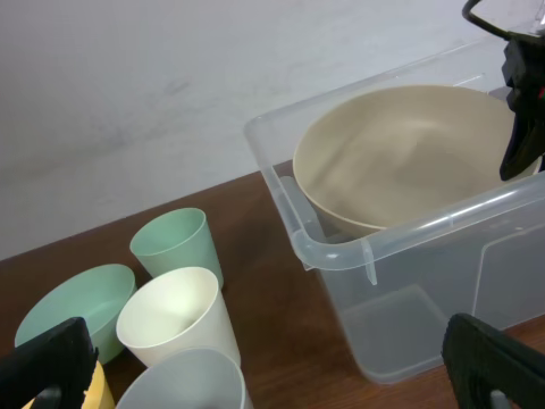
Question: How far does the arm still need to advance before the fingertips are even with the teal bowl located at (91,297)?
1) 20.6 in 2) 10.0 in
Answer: 2) 10.0 in

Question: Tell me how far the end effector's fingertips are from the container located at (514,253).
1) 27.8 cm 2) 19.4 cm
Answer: 2) 19.4 cm

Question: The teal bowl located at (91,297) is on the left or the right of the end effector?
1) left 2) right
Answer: 1) left

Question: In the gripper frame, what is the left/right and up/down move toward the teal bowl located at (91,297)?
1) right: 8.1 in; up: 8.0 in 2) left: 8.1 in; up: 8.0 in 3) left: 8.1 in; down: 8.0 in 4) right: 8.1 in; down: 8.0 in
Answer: 3) left: 8.1 in; down: 8.0 in

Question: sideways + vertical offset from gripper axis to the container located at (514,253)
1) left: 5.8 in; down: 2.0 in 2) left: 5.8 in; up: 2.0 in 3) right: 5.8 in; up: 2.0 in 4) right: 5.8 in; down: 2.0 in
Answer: 4) right: 5.8 in; down: 2.0 in

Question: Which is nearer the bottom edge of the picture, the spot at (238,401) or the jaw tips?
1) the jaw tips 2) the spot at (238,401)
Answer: 2) the spot at (238,401)

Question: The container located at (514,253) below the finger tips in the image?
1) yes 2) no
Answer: 2) no

